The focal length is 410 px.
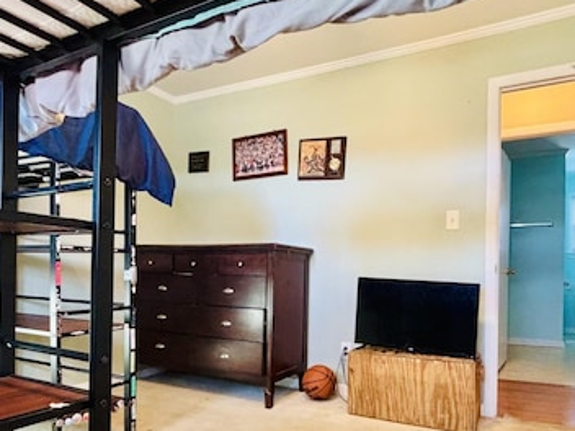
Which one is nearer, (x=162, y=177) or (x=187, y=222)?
(x=162, y=177)

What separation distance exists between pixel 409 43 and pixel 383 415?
251 centimetres

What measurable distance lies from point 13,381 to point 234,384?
2234 millimetres

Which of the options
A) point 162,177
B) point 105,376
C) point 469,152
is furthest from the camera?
point 469,152

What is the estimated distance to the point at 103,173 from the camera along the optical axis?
3.14 feet

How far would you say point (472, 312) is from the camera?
2331 millimetres

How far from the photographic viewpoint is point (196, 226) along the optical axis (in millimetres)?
3800

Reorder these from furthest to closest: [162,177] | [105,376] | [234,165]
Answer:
[234,165], [162,177], [105,376]

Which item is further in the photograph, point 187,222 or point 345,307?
point 187,222

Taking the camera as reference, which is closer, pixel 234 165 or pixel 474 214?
pixel 474 214

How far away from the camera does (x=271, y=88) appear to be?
3.60 meters

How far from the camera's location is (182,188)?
3934 mm

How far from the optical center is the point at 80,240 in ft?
9.77

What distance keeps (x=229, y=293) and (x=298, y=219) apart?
2.82ft

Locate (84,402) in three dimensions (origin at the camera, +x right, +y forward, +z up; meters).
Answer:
(-0.44, 0.86, -0.41)

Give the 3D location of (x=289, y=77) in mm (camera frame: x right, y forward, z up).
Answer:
(39, 3510, 1068)

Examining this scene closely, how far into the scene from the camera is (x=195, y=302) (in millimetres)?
2920

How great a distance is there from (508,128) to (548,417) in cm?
251

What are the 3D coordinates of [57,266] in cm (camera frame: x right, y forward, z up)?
(-110, 203, -27)

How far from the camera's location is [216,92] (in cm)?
388

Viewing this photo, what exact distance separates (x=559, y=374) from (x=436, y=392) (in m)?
2.08

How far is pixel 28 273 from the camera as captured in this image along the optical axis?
3.05m

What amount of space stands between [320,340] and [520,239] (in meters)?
3.50
